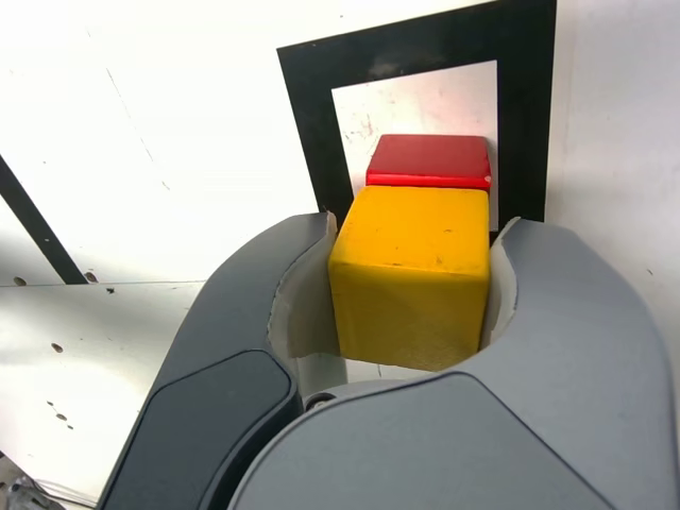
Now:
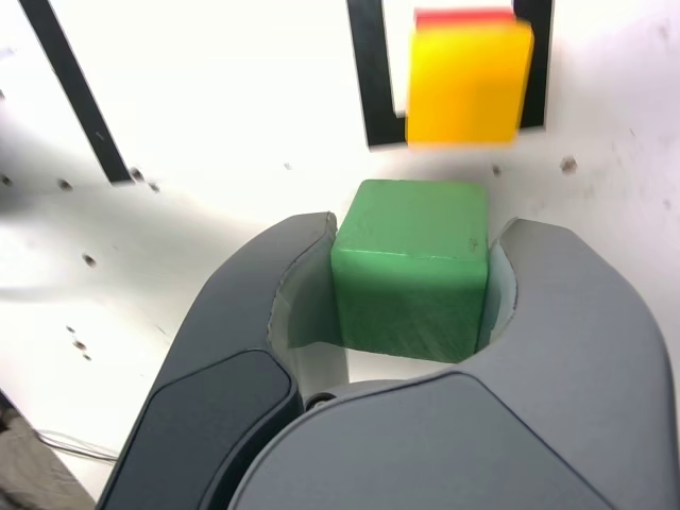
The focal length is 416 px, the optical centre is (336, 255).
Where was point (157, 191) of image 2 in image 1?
[114, 294]
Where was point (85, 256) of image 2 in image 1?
[53, 344]
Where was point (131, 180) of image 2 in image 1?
[85, 281]
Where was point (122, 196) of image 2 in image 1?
[80, 294]
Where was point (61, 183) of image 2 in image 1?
[18, 280]
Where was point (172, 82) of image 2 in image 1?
[113, 196]
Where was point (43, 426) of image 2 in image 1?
[37, 476]
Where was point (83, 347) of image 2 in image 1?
[64, 419]
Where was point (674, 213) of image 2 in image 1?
out of view
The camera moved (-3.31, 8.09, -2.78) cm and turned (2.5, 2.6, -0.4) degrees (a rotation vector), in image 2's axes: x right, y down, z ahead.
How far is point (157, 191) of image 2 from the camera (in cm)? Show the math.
Match in image 1: (114, 294)
Lens distortion: small
Corrected for the turn = (114, 294) rotated by (-2.5, -2.6, 0.4) degrees = (88, 312)
Parallax in y = 312 - 191 = 121 px
Pixels from centre = 312 - 255 = 57 px
Depth = (focal length · move down - pixels from centre · move ahead) / parallax = (416 · 8.09 - 57 · (-2.78)) / 121 = (3365.44 - (-158.46)) / 121 = 3523.9 / 121 = 29.1 cm
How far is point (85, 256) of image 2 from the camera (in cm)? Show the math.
Match in image 1: (53, 344)
Lens distortion: small
Corrected for the turn = (53, 344) rotated by (-2.5, -2.6, 0.4) degrees = (21, 364)
Parallax in y = 364 - 256 = 108 px
Pixels from centre = 364 - 255 = 109 px
Depth = (focal length · move down - pixels from centre · move ahead) / parallax = (416 · 8.09 - 109 · (-2.78)) / 108 = (3365.44 - (-303.02)) / 108 = 3668.46 / 108 = 34.0 cm
